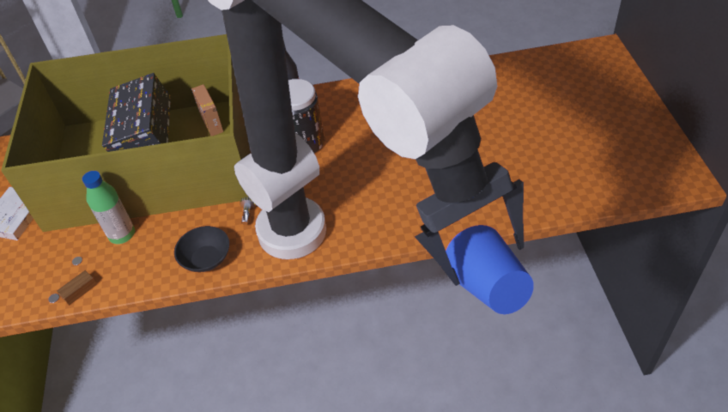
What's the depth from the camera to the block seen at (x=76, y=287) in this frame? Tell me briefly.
Its depth is about 1.21 metres.

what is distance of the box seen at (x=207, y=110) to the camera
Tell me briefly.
It's roughly 1.42 metres from the lens.

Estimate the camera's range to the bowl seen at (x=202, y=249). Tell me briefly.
Roughly 1.27 metres.

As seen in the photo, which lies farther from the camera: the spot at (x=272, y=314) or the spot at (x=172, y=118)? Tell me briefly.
I'd go with the spot at (x=272, y=314).

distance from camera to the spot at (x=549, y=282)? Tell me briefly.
About 1.98 metres from the camera.

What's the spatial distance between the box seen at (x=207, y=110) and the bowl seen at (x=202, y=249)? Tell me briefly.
0.31 metres

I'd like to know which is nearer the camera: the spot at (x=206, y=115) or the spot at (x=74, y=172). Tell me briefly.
The spot at (x=74, y=172), it seems.

